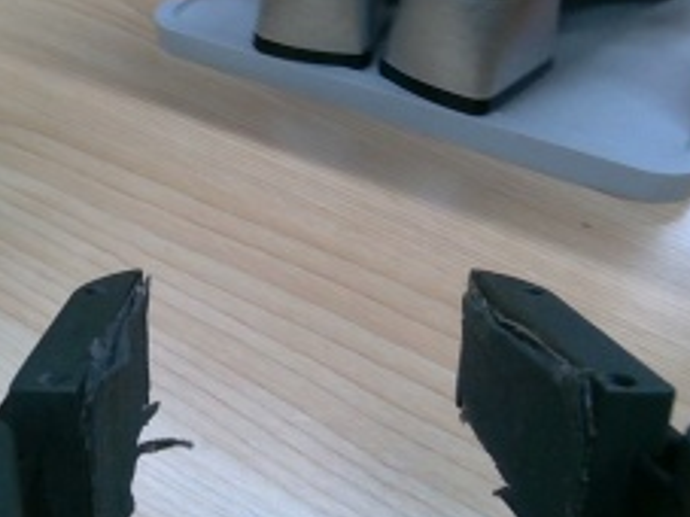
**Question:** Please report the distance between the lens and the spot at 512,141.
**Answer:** About 25.0 centimeters from the camera.

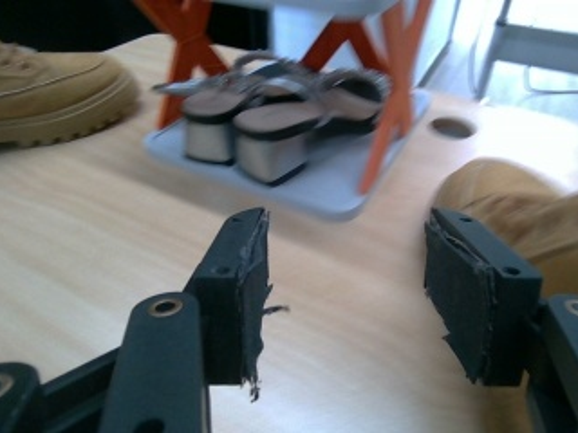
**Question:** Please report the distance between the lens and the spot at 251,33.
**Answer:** About 141.1 centimeters from the camera.

